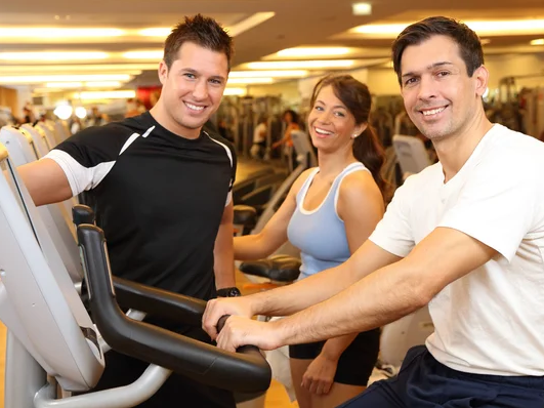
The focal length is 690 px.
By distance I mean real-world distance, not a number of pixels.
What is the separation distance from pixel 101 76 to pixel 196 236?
19149mm

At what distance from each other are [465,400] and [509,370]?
0.11 metres

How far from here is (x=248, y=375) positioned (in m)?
1.14

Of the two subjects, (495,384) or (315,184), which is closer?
(495,384)

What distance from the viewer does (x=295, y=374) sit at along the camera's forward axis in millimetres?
2539

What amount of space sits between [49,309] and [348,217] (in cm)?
135

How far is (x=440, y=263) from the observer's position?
1.35 metres

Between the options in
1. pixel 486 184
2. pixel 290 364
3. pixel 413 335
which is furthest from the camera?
pixel 413 335

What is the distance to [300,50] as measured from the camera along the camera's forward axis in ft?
47.8

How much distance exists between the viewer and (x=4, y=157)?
115 centimetres

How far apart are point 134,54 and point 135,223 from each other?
13.2 metres

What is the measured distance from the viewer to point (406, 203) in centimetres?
178

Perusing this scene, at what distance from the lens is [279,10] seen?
29.4ft

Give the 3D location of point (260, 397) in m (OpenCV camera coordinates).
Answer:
(-0.04, 0.62, 2.22)

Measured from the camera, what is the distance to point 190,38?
1.95 metres

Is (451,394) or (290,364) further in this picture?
(290,364)

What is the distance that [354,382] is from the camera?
2.38m

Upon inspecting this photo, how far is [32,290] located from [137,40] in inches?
446

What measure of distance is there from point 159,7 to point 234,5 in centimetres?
96

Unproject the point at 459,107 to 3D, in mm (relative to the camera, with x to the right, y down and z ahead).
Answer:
(432, -223, 1591)

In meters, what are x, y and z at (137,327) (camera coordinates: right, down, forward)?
(-0.22, 0.21, 1.15)

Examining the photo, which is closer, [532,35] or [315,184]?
[315,184]

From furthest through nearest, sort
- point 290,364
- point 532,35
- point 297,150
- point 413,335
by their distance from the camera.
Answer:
point 532,35 → point 297,150 → point 413,335 → point 290,364
